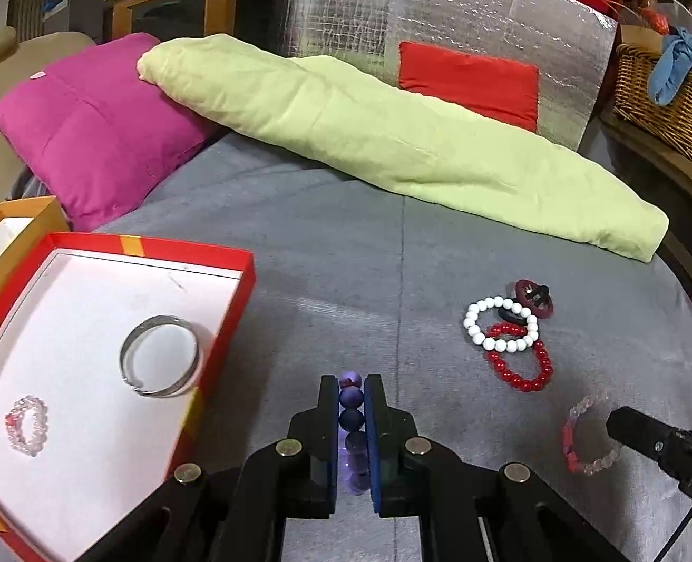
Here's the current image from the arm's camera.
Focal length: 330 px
Out of the spot at column 582, row 97 and the lime-green folded quilt located at column 399, row 134, closest to the camera is the lime-green folded quilt located at column 399, row 134.
In terms of distance to the camera, between the red box located at column 220, row 339 and the spot at column 566, row 261 the larger belongs to the spot at column 566, row 261.
The distance between the lens and the magenta pillow located at column 93, row 124 is 11.3 inches.
The distance of the magenta pillow located at column 93, row 124 from the red box located at column 220, row 339 is about 14.3 inches.
